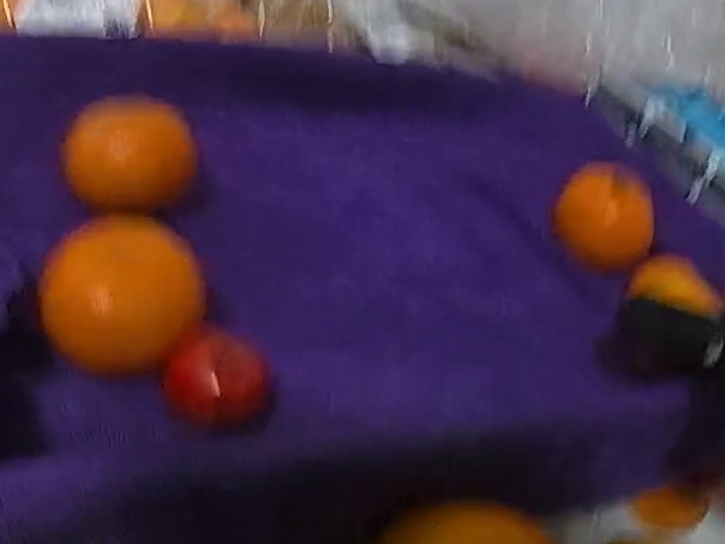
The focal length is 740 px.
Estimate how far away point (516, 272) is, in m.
0.26
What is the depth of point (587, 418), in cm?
16.6
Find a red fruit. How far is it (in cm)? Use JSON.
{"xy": [216, 377], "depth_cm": 16.5}
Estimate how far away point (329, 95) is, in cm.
30.4
